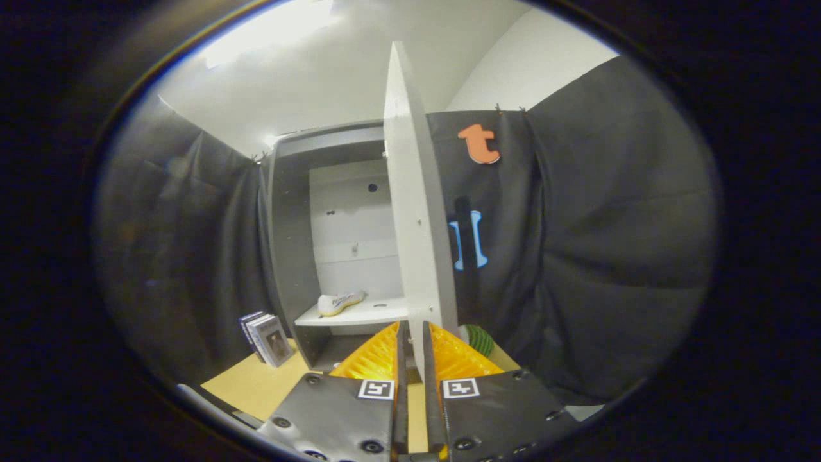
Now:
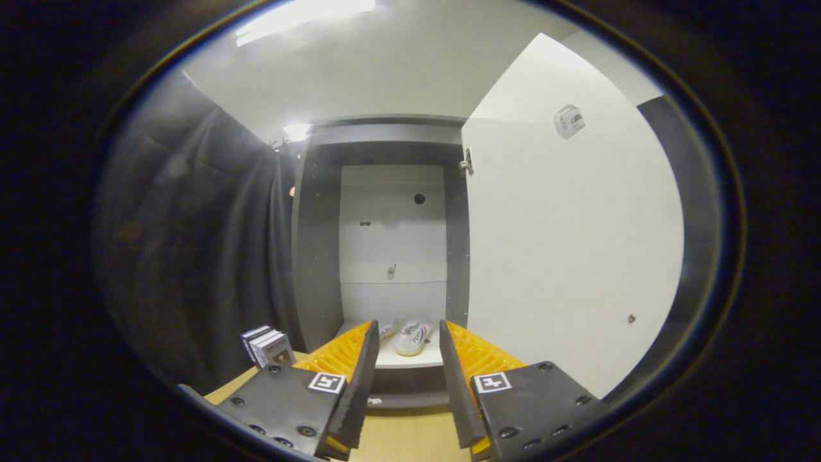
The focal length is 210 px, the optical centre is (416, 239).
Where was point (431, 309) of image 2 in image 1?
[389, 279]
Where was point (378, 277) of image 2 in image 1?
[345, 256]
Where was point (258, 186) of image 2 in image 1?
[246, 194]
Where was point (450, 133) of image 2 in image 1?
[379, 133]
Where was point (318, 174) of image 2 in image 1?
[287, 177]
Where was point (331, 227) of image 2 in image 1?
[304, 219]
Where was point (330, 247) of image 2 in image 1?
[303, 233]
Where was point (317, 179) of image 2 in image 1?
[286, 182]
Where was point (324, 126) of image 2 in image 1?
[286, 142]
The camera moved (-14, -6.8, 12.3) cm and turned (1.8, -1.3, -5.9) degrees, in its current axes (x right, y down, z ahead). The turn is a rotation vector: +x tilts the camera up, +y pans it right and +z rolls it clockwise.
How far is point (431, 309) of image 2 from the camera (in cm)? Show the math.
Same point in image 1: (389, 279)
Lens distortion: too large to triangulate
Depth: about 65.5 cm
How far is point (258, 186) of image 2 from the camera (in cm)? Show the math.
Same point in image 1: (246, 194)
Lens distortion: too large to triangulate
Depth: about 82.4 cm
